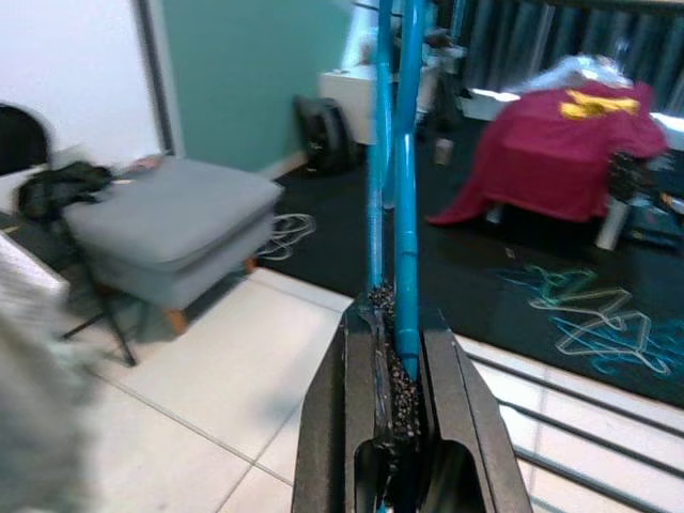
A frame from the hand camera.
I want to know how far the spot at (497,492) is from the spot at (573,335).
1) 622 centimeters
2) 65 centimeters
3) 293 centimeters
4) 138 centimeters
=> 4
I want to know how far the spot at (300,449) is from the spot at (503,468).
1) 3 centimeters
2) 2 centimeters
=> 1
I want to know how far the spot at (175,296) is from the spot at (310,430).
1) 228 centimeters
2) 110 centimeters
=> 2
